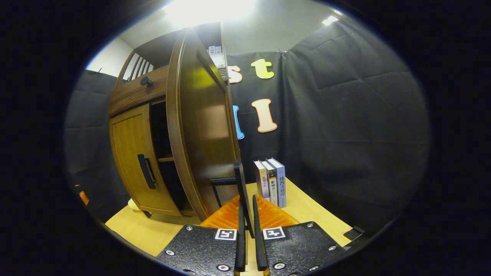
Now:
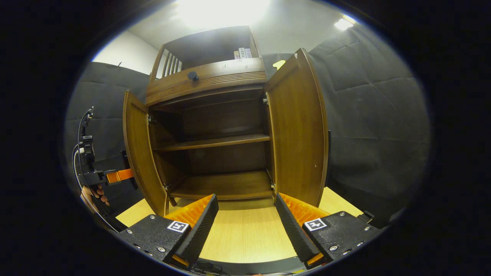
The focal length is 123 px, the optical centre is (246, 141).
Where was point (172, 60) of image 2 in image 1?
[142, 64]
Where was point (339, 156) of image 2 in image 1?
[324, 161]
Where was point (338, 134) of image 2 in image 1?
[322, 137]
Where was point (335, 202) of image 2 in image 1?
[318, 215]
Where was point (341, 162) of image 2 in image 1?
[327, 168]
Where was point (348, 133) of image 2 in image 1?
[333, 136]
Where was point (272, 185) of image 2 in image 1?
hidden
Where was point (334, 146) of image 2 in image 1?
[318, 150]
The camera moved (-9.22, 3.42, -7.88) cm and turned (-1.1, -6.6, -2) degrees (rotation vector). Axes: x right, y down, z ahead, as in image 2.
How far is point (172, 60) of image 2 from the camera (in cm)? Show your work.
Match in image 1: (142, 64)
Lens distortion: too large to triangulate
Estimated depth ≈ 53.3 cm
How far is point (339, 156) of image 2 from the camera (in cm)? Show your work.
Match in image 1: (324, 161)
Lens distortion: too large to triangulate
Estimated depth ≈ 69.6 cm
